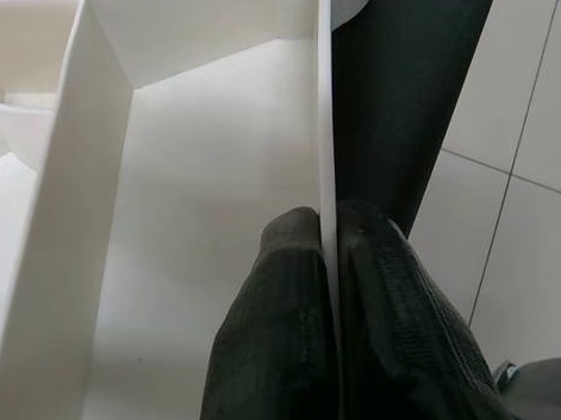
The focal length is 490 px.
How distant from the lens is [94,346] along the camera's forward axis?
133mm

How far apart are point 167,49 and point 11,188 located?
0.071 meters

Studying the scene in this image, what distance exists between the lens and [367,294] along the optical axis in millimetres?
66

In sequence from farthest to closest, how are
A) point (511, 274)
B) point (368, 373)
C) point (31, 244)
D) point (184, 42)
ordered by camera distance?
point (511, 274) > point (184, 42) > point (31, 244) > point (368, 373)

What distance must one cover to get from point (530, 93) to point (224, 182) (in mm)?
1004

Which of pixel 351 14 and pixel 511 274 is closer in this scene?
pixel 351 14

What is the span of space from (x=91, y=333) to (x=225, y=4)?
10.9 centimetres

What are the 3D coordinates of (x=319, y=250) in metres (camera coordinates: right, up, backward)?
(0.006, -0.006, -0.078)

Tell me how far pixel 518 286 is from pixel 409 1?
770 millimetres

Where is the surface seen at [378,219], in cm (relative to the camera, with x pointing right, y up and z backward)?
(1.6, -0.2, -7.9)

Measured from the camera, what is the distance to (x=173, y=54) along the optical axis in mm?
166

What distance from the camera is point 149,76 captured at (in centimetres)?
17.0

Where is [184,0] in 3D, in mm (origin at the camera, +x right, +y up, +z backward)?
(-31, 66, -153)

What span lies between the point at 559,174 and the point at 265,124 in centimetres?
90.8

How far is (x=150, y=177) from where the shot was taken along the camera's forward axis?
0.156m

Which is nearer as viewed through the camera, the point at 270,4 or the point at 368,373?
the point at 368,373

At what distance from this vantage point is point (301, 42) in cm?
17.8

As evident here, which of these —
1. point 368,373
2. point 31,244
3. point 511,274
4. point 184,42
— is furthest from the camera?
point 511,274

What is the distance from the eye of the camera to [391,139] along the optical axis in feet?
0.511

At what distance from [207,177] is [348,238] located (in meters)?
0.085

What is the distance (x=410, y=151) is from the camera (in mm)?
155

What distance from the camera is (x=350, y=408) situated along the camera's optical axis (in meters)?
0.067

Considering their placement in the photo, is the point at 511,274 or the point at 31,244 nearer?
the point at 31,244
